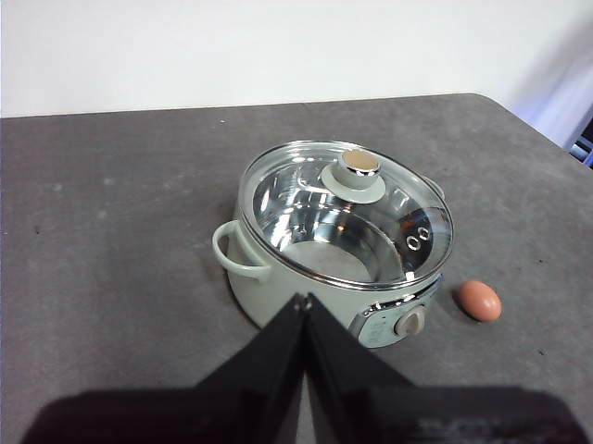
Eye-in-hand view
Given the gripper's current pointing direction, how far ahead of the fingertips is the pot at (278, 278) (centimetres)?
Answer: about 23.4 cm
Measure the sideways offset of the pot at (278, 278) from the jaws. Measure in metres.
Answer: left: 0.023 m
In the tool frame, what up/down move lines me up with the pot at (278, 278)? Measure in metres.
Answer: down: 0.115 m
